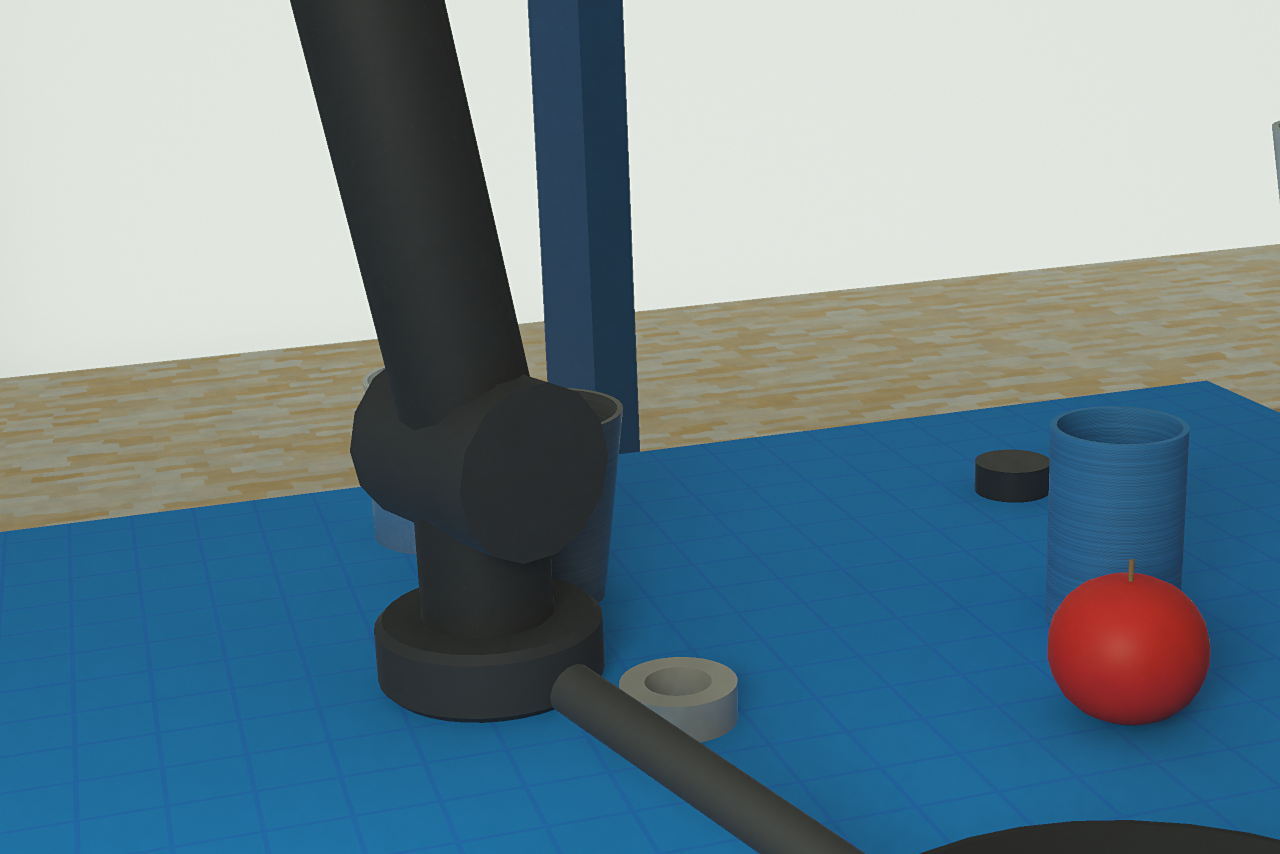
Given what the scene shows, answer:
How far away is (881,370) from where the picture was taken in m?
4.96

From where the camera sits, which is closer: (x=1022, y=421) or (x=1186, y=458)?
(x=1186, y=458)

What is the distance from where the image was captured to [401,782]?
2.775 ft

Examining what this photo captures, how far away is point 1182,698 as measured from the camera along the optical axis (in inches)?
33.44

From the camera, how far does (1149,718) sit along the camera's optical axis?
2.798 feet

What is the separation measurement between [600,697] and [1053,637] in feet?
0.77

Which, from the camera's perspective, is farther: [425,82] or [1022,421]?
[1022,421]

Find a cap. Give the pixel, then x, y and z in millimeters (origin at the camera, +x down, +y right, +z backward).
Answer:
(1012, 476), at (30, 229, -1165)

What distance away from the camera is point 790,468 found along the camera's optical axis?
125.0cm

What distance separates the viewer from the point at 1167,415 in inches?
38.31

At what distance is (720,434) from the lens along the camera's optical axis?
14.669 feet

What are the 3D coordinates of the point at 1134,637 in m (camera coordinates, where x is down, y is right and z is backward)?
(0.093, 0.219, -0.839)

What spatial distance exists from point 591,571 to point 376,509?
174 mm

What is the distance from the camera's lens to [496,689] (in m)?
0.89

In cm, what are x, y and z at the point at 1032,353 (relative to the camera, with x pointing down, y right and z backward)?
(-19.7, 105.0, -506.5)

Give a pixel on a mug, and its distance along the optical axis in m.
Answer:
(1115, 497), 0.936 m

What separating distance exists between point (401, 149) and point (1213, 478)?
620mm

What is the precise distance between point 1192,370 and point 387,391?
422.9 cm

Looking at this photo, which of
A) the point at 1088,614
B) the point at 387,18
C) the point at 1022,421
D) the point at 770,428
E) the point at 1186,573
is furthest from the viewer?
the point at 770,428
